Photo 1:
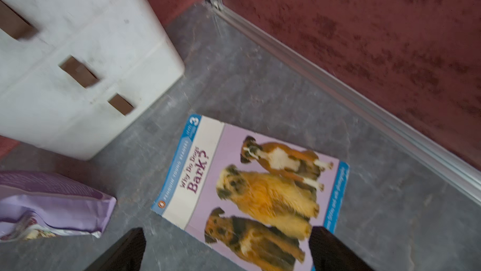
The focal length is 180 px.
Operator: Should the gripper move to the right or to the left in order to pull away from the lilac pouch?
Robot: right
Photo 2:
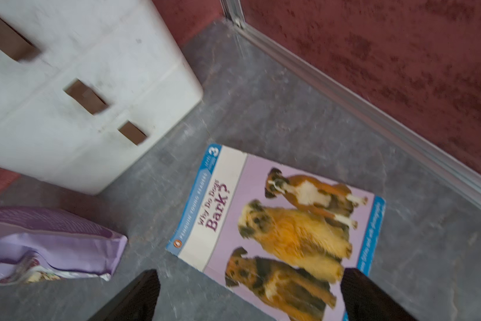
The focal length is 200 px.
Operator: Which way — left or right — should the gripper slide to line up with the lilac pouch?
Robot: left
